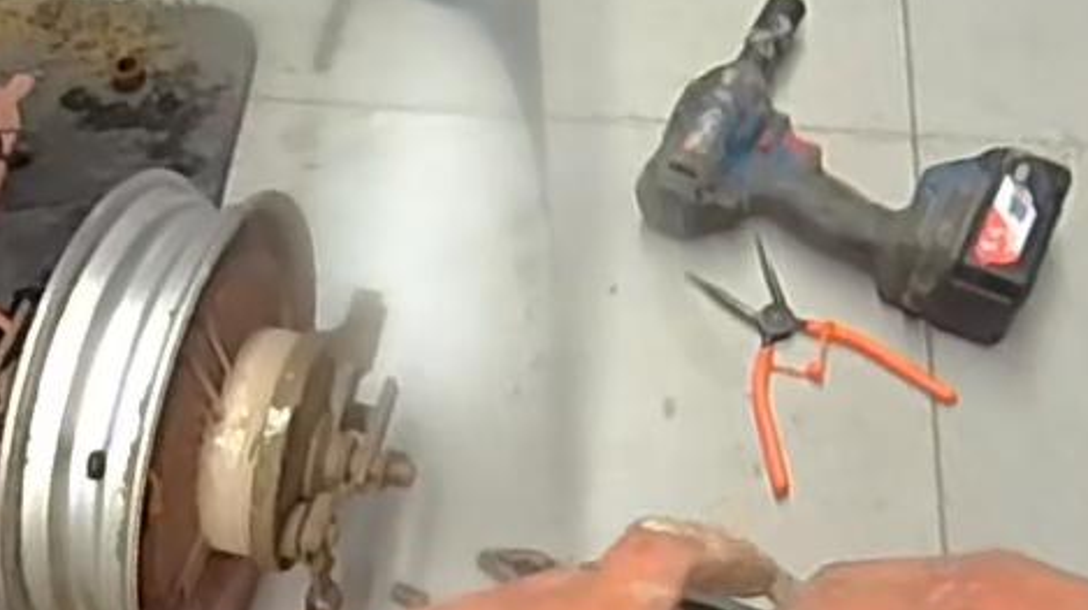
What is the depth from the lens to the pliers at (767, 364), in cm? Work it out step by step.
Opposite edges: (688, 274), (957, 400)
Physical span parallel to the image plane ≈ 19.5 cm
Apparent span = √((957 - 688)² + (400 - 274)²) = 297 px
Focal length ≈ 1340 px
Depth = focal length × physical span / apparent span = 1340 × 19.5 / 297 = 88.0 cm
